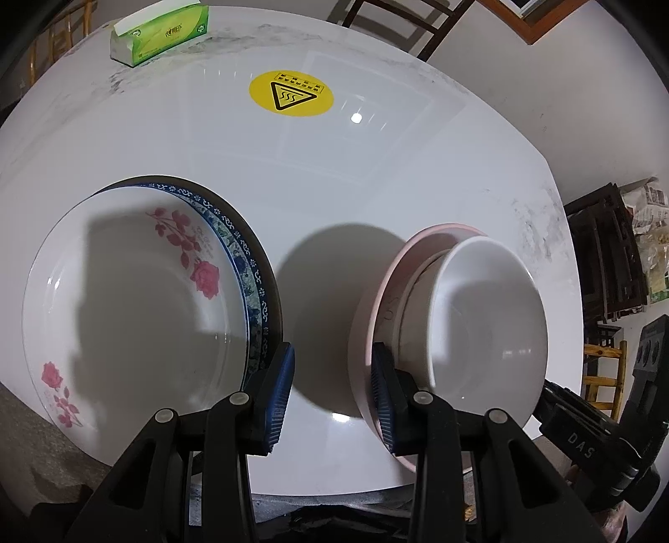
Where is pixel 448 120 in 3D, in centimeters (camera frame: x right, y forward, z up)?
(18.3, 31.9, 26.1)

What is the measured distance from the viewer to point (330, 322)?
18.5 centimetres

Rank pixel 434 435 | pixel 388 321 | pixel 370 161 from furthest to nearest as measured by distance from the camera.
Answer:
pixel 370 161, pixel 388 321, pixel 434 435

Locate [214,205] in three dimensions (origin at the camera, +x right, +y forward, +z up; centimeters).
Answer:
(-7.5, 14.5, 5.0)

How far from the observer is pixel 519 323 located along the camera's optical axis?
0.142 meters

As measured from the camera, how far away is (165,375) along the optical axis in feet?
0.433

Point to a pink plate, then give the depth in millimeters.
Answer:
[376,301], 109 millimeters

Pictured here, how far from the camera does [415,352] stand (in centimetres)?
9.7

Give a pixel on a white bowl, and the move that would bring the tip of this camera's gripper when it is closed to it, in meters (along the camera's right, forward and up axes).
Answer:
[489,317], offset (0.111, 0.028, 0.011)

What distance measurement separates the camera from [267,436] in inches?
2.67

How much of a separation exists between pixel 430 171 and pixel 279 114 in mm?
178

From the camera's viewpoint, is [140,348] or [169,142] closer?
[140,348]

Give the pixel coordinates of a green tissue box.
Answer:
(159, 33)

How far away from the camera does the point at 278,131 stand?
20.7cm

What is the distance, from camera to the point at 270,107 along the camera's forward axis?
211 mm

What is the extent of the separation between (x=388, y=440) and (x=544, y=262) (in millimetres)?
439

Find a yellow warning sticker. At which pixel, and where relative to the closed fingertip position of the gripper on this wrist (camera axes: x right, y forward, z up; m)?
[291,93], offset (-0.046, 0.095, 0.246)

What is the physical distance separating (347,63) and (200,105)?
23.2 centimetres

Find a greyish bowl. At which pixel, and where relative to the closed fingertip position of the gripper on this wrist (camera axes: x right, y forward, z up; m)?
[412, 301], offset (0.035, -0.023, 0.027)

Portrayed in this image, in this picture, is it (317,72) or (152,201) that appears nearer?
(152,201)

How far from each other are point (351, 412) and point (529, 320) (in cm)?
14.4

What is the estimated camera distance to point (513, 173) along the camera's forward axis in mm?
362

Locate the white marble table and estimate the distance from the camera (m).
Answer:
(334, 188), 0.212 m
